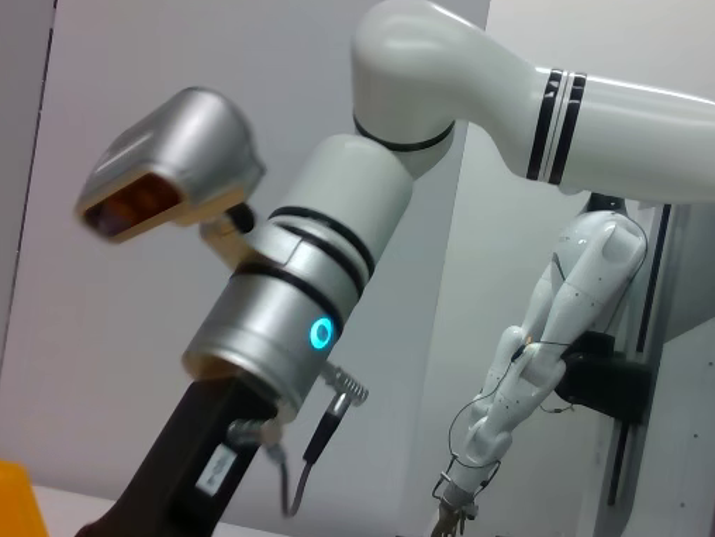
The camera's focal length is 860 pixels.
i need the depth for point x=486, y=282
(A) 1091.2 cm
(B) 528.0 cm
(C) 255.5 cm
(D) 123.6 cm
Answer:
C
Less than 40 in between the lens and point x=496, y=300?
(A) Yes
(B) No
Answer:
B
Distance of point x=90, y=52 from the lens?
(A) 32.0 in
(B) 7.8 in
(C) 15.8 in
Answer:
A
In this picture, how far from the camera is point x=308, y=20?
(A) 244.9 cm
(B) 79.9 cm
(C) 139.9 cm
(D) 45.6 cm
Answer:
B
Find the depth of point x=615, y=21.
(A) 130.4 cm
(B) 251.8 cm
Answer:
B
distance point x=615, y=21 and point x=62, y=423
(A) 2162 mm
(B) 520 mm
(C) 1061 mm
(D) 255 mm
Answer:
A
